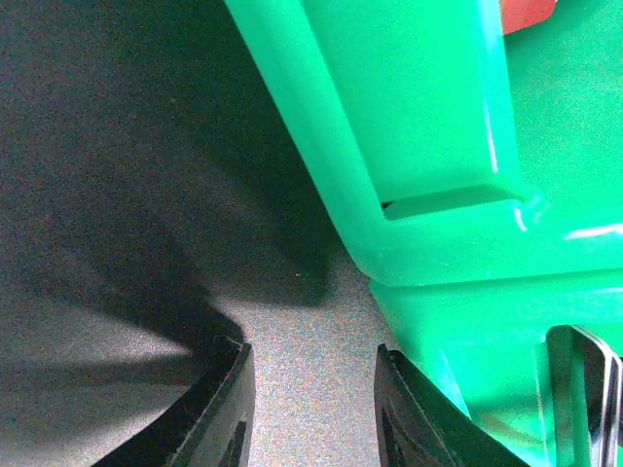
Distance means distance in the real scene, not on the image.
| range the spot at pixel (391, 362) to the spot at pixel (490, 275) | 3.1 cm |
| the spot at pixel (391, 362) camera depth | 8.1 cm |
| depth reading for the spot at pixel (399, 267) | 6.5 cm |
